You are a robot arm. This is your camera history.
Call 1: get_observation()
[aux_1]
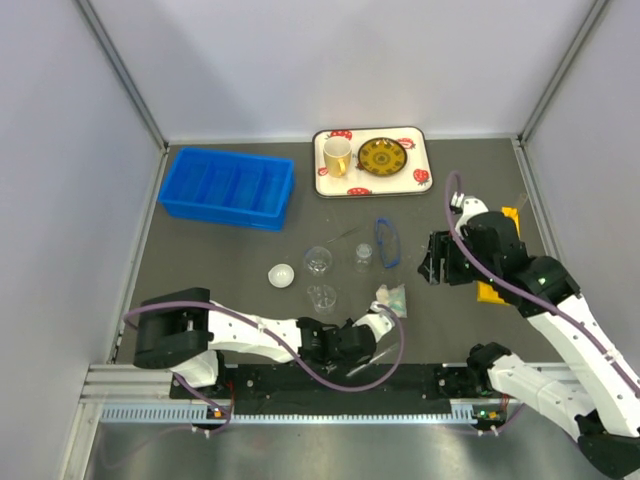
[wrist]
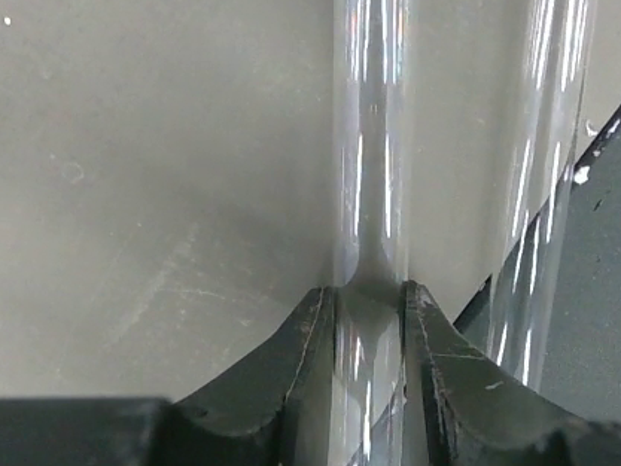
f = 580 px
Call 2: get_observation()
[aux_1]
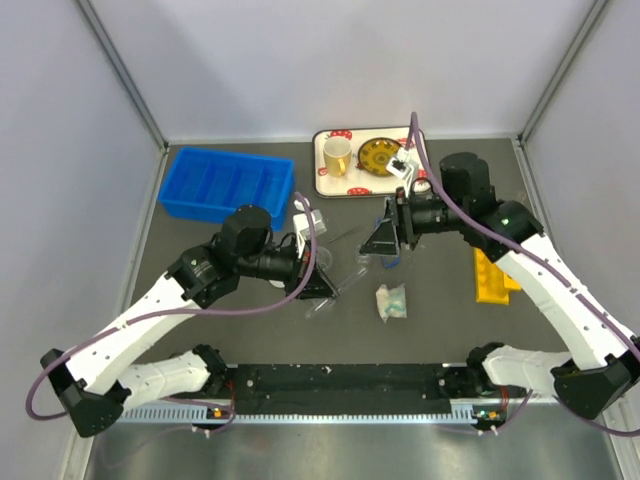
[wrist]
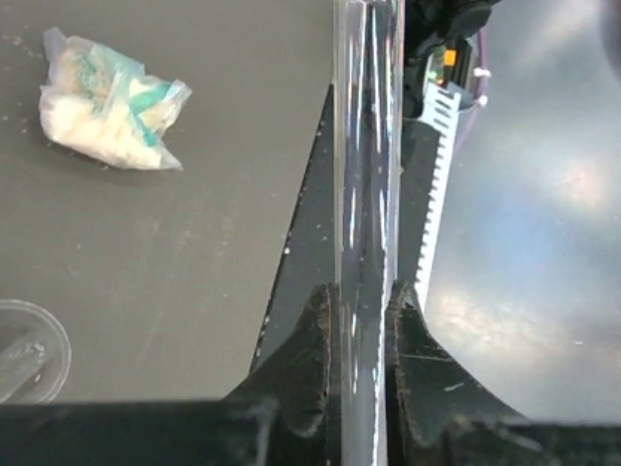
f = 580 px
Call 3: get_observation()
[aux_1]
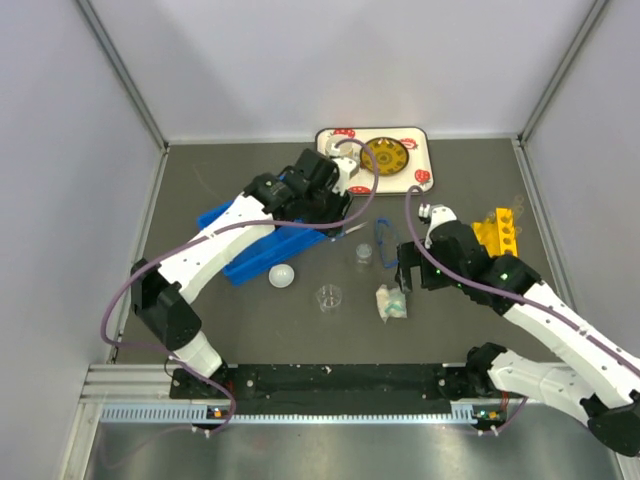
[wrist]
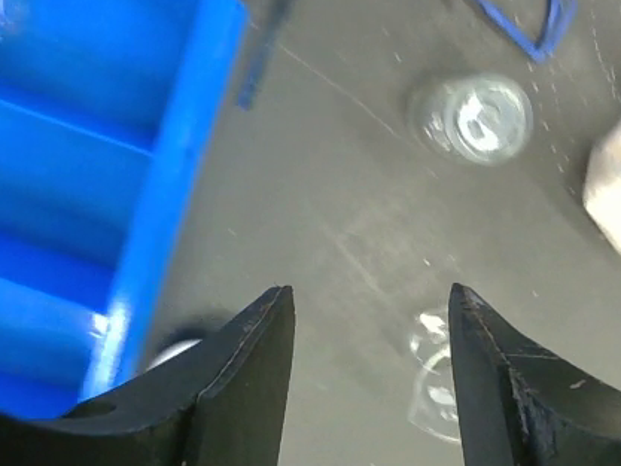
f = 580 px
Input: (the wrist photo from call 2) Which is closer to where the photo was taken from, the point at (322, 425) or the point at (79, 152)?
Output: point at (322, 425)
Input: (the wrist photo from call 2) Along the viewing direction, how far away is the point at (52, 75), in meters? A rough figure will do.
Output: 0.39
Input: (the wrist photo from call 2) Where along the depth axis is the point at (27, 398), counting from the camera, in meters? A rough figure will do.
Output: 0.35
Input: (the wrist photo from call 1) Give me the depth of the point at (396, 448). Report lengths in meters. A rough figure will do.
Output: 0.16
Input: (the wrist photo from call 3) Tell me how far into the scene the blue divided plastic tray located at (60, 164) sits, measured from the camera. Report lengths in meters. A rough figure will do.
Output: 0.34
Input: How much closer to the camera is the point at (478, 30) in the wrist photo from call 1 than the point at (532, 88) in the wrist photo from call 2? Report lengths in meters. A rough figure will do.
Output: 0.47
